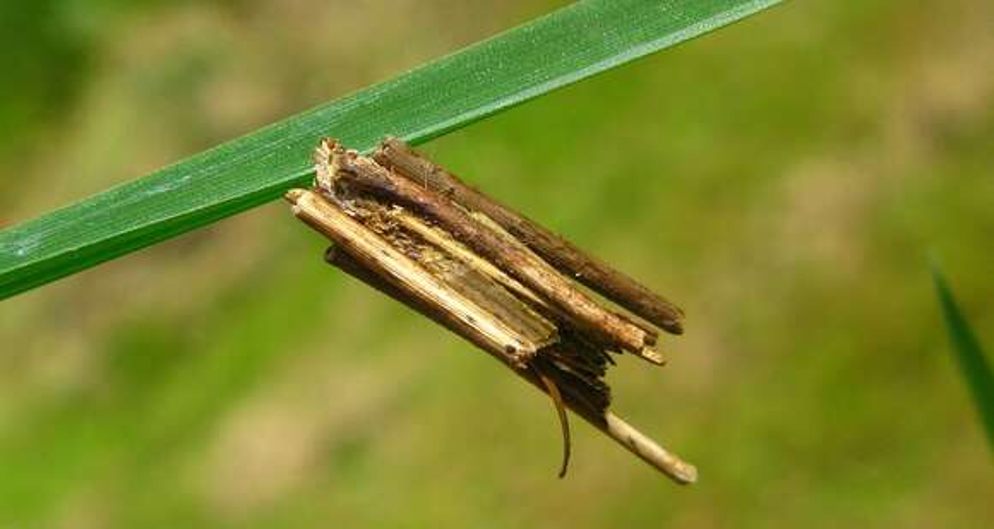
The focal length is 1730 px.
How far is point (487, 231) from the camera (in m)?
0.042
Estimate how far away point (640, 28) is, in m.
0.042
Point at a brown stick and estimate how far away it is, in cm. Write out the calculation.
Position in the image: (569, 401)
Opposite edges: (329, 250), (693, 480)
Apparent size = √((693 − 329)² + (480 − 250)²) = 431 px
True size ≈ 1.1 cm
Depth = focal length × true size / apparent size = 1730 × 1.1 / 431 = 4.4 cm
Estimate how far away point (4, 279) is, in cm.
4.1
